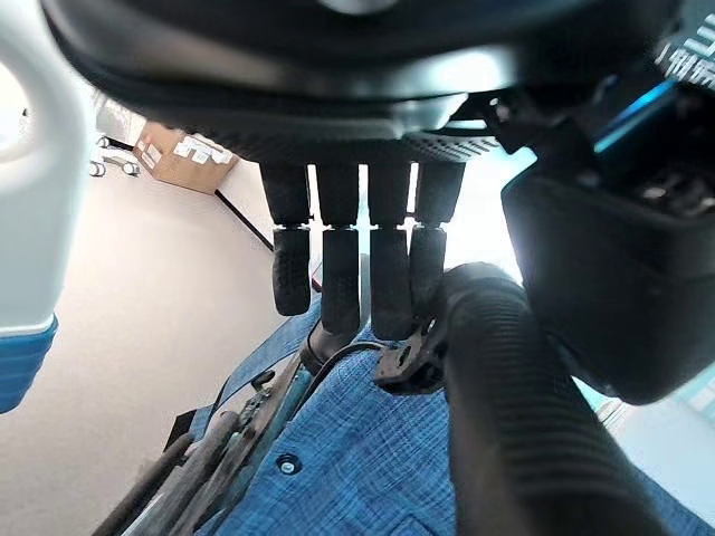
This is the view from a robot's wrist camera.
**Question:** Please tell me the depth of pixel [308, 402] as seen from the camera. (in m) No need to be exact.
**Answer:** 0.22 m

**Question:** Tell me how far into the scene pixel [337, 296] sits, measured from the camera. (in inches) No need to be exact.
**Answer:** 5 in

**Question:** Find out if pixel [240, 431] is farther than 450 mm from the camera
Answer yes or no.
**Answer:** no

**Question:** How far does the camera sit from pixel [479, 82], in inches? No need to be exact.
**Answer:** 2 in

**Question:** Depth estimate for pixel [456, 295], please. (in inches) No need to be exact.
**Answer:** 4 in

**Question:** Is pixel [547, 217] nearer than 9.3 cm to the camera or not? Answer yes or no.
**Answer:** yes

